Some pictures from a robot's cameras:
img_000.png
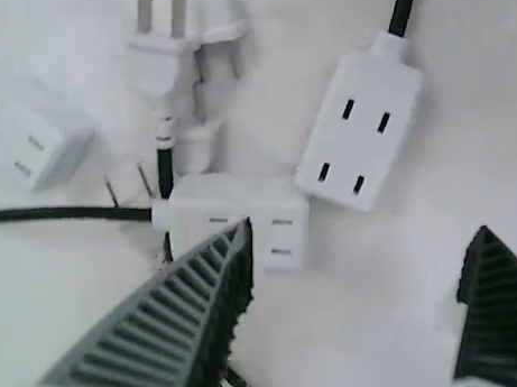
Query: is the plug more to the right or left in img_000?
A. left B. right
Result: B.
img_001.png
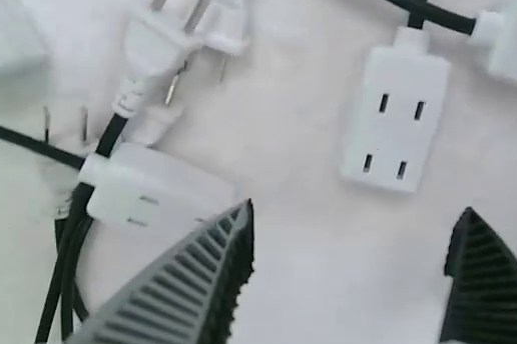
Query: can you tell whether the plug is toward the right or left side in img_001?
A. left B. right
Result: B.
